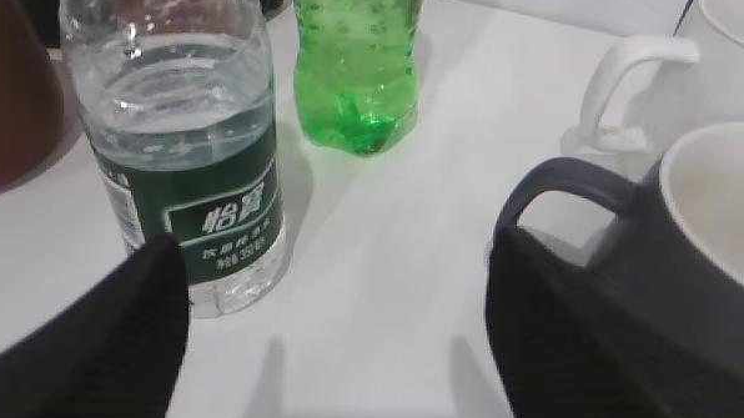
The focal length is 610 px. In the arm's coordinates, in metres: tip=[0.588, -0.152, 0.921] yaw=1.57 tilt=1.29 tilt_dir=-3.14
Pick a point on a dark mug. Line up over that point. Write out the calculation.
Dark mug: at (682, 236)
Spot straight below the gripper: below the image
Error right in the image ≈ 0.082 m
Error up in the image ≈ 0.021 m
Image right, in the arm's axes = (cos(yaw), sin(yaw)) = (cos(1.57), sin(1.57)) = (0.001, 1.000)
Image up, in the arm's axes = (-sin(yaw), cos(yaw)) = (-1.000, 0.001)
Move = error right * image right + error up * image up = 0.082 * (0.001, 1.000) + 0.021 * (-1.000, 0.001) = (-0.021, 0.082) m
Target = tip + move = (0.588, -0.152) + (-0.021, 0.082) = (0.567, -0.070) m
Distance to move = sqrt((-0.021)^2 + 0.082^2) = 0.085 m
Lined up before the move (within 0.02 m)? 0.085 >= 0.02, so no
